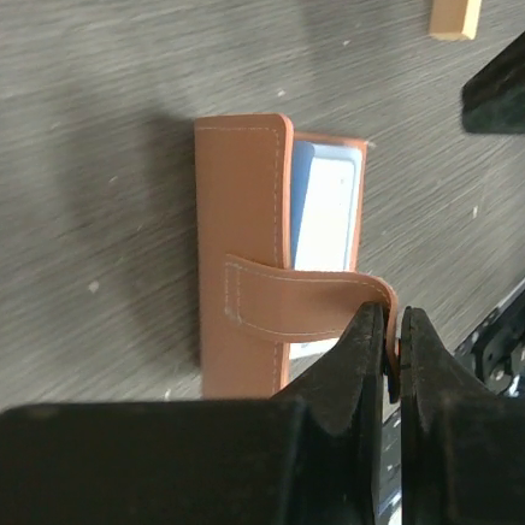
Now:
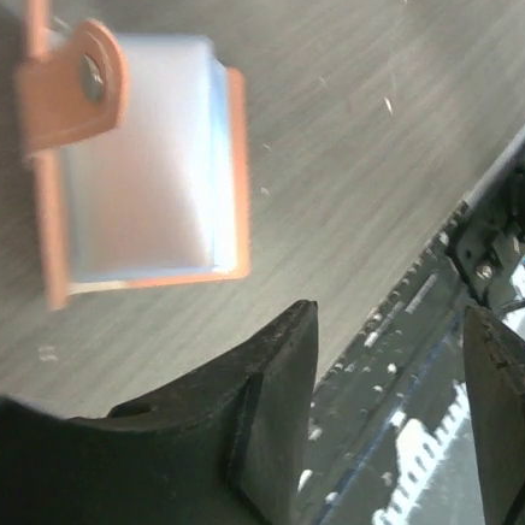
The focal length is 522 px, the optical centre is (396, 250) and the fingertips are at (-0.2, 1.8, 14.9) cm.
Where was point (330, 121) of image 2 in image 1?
[433, 219]
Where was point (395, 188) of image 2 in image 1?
[457, 287]
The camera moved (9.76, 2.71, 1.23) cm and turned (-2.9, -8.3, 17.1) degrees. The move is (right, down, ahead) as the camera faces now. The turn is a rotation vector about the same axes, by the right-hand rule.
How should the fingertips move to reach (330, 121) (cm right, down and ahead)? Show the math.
In image 1: (433, 219)
Lens distortion: small
Without the rotation = (433, 219) rotated by (2.9, 8.3, -17.1) degrees = (494, 171)
Shift in x = 494 − 330 = 164 px
Pixels from centre = 494 − 396 = 98 px
Depth = (focal length × move right − pixels from centre × move ahead) ÷ shift = (522 × 9.76 − 98 × 1.23) ÷ 164 = (5094.72 − 120.54) ÷ 164 = 4974.18 ÷ 164 = 30.3 cm
Right of the camera = (x − centre x) × depth ÷ focal length = (330 − 396) × 30.3 ÷ 522 = -3.8 cm
Down from the camera = (y − centre y) × depth ÷ focal length = (121 − 250) × 30.3 ÷ 522 = -7.5 cm
From the fingertips = (right, down, depth) − fingertips = (-3.8, -7.5, 30.3) − (-0.2, 1.8, 14.9) = (-3.6, -9.3, 15.4) cm
If I closed now, would that point be between the fingertips? no
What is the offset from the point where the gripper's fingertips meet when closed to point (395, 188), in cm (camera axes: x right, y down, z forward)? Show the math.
In image 1: (457, 287)
Lens distortion: small
Without the rotation = (457, 287) rotated by (2.9, 8.3, -17.1) degrees = (539, 230)
Shift in x = 539 − 395 = 144 px
Pixels from centre = 539 − 396 = 143 px
Depth = (focal length × move right − pixels from centre × move ahead) ÷ shift = (522 × 9.76 − 143 × 1.23) ÷ 144 = (5094.72 − 175.89) ÷ 144 = 4918.83 ÷ 144 = 34.2 cm
Right of the camera = (x − centre x) × depth ÷ focal length = (395 − 396) × 34.2 ÷ 522 = -0.1 cm
Down from the camera = (y − centre y) × depth ÷ focal length = (188 − 250) × 34.2 ÷ 522 = -4.1 cm
From the fingertips = (right, down, depth) − fingertips = (-0.1, -4.1, 34.2) − (-0.2, 1.8, 14.9) = (0.1, -5.9, 19.3) cm
If I closed now, would that point be between the fingertips? no
